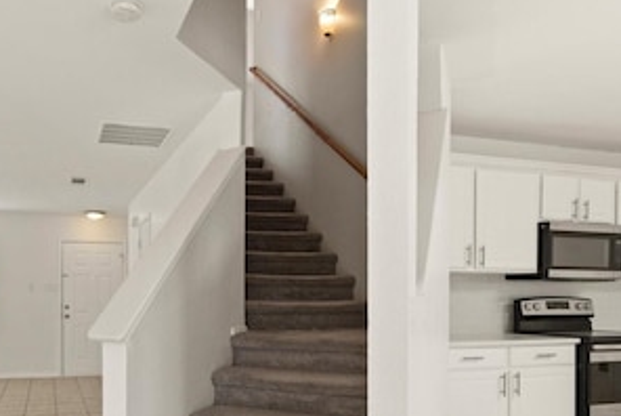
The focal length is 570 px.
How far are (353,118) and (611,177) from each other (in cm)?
220

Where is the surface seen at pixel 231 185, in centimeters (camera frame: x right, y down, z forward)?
(-49, -12, 349)

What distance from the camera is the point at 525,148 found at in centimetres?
516

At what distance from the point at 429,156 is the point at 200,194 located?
3.96 ft

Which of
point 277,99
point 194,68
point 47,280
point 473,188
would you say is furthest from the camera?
point 47,280

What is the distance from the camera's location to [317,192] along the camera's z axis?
4909mm

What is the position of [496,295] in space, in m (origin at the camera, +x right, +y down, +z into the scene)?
(1.44, 0.73, 4.89)

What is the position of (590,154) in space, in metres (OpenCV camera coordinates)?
(2.31, -0.40, 5.50)

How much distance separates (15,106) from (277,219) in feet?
7.05

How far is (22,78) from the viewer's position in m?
3.17

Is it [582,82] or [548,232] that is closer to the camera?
[582,82]

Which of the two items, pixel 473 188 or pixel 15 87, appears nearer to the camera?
pixel 15 87

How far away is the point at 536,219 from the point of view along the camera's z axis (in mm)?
4775

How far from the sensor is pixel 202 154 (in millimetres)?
4368

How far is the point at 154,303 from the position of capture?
2.56 m

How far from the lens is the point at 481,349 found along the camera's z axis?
403 cm

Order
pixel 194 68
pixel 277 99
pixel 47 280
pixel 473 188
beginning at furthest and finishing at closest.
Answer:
1. pixel 47 280
2. pixel 277 99
3. pixel 473 188
4. pixel 194 68

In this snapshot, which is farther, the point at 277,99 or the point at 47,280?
the point at 47,280

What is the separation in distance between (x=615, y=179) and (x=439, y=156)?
9.21 ft

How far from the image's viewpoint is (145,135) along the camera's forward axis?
4.48 metres

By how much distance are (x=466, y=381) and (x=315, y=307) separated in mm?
1171

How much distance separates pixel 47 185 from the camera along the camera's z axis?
6.17 m

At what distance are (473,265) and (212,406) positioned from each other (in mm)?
2309
